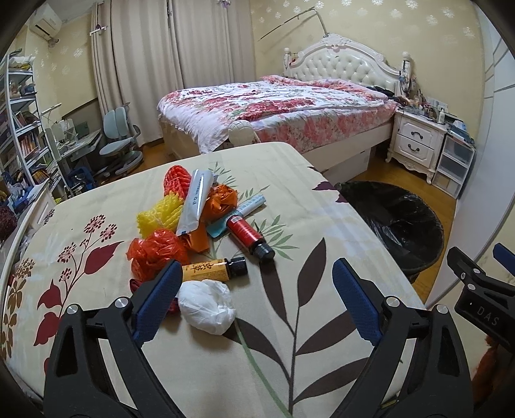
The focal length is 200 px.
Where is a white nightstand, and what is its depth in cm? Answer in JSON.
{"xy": [417, 138], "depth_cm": 125.1}
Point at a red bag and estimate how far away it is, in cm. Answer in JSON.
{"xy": [151, 254], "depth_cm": 18.1}
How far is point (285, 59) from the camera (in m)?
2.415
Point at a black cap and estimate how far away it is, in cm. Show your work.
Position in the image: (263, 251)
Edge pixels: (257, 245), (270, 260)
Size in pixels = √((270 − 257)² + (260 − 245)²) = 20 px
Real size ≈ 2.1 cm
Depth = focal length × real size ÷ size in pixels = 200 × 2.1 ÷ 20 = 21.0 cm
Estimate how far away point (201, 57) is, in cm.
220.6
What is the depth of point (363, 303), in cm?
7.1
